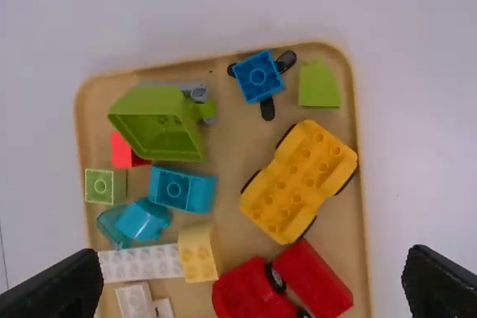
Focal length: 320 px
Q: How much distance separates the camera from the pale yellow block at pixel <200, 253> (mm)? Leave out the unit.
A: 282
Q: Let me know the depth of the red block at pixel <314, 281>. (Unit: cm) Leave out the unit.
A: 26.0
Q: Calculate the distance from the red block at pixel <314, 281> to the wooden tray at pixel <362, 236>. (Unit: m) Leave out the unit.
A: 0.055
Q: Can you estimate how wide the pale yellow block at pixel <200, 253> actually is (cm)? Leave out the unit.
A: 3.4
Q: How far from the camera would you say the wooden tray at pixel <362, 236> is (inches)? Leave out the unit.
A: 10.6
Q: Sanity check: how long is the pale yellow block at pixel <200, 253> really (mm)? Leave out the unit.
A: 50
